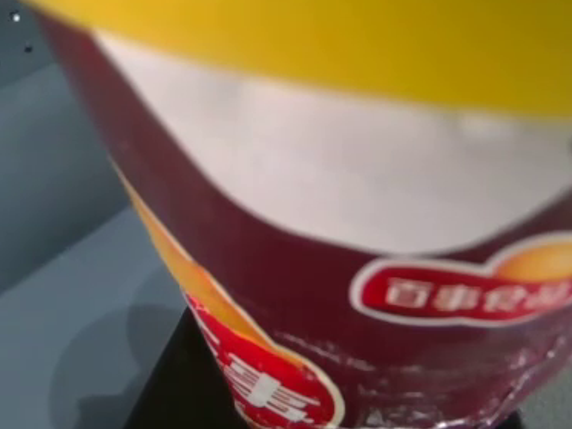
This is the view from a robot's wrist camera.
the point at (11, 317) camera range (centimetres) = 24
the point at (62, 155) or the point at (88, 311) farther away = point at (62, 155)
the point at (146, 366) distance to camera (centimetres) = 23
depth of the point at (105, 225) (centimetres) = 28
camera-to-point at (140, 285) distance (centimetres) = 26
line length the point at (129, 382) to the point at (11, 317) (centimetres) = 7
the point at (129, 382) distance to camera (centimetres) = 23
